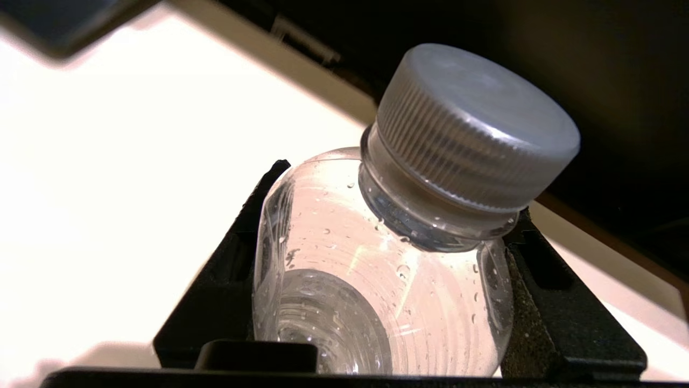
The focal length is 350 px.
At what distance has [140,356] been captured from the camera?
0.161m
